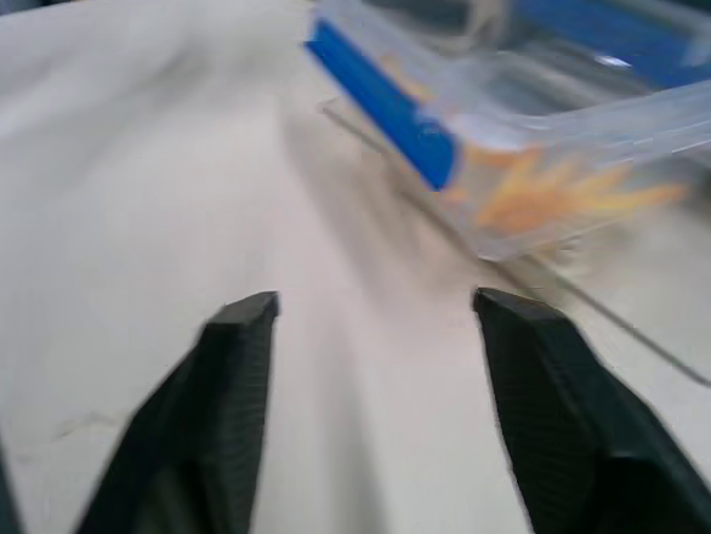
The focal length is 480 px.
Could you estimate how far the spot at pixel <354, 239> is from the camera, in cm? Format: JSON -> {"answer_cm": 26.2}
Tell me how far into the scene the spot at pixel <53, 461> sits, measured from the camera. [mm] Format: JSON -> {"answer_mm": 176}
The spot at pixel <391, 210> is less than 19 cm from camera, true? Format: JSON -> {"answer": false}
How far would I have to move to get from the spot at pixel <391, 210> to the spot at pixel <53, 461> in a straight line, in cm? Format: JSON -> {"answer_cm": 19.8}
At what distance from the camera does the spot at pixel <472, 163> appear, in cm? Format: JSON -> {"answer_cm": 17.4}
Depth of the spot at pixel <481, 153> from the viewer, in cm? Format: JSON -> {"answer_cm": 16.9}
